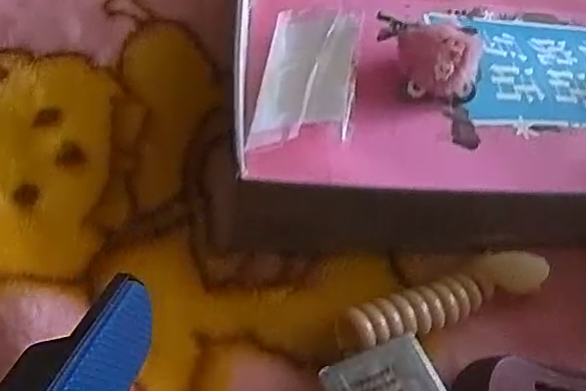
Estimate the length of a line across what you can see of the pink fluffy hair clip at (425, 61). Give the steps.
Actual span ≈ 3.4 cm
Edge pixels: (421, 98), (431, 23)
Apparent span = √((431 - 421)² + (98 - 23)²) = 76 px
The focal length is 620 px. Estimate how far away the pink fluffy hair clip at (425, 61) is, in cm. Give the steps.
Depth = focal length × actual span / apparent span = 620 × 3.4 / 76 = 27.7 cm
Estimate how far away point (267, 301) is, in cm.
20.7
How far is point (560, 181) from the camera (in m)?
0.265
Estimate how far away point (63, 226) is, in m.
0.201
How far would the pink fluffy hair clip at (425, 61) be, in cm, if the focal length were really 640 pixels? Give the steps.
Depth = focal length × actual span / apparent span = 640 × 3.4 / 76 = 28.6 cm
